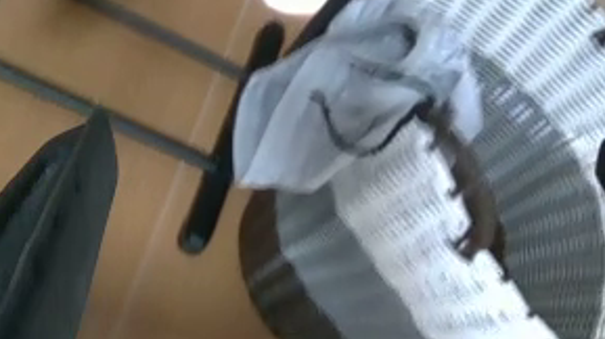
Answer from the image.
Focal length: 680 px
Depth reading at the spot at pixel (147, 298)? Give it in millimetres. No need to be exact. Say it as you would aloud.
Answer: eight hundred forty-three millimetres
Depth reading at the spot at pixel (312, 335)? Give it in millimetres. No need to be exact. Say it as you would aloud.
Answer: eight hundred twenty-two millimetres
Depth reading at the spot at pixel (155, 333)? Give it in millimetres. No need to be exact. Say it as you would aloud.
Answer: eight hundred thirty-five millimetres
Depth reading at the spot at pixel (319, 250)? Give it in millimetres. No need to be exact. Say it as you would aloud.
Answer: seven hundred seven millimetres
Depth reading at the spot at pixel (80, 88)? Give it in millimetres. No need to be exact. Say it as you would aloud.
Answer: eight hundred seventy-three millimetres
